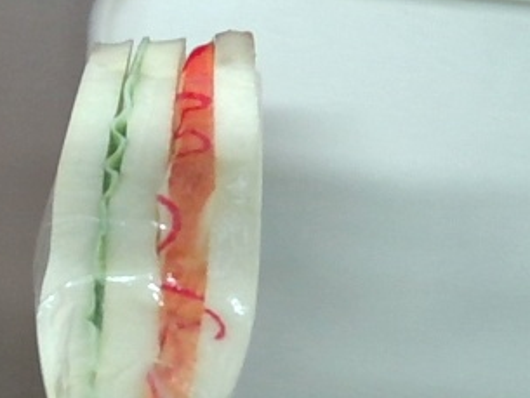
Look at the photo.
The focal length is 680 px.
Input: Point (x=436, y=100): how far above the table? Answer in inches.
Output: 0.0
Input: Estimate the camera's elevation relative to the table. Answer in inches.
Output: 13.3
